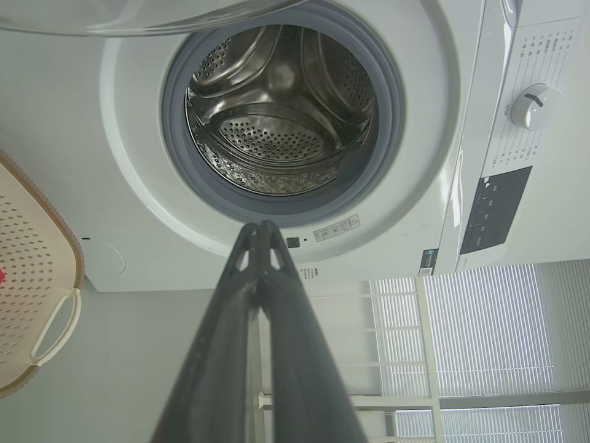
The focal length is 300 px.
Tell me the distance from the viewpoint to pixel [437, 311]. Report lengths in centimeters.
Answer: Approx. 201.3 centimeters
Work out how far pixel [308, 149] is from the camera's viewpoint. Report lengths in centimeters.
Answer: Approx. 86.4 centimeters
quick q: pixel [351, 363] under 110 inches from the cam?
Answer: Yes
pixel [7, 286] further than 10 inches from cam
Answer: Yes
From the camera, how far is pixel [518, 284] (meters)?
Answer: Approx. 1.842 meters
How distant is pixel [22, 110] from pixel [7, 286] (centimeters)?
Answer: Approx. 27.4 centimeters
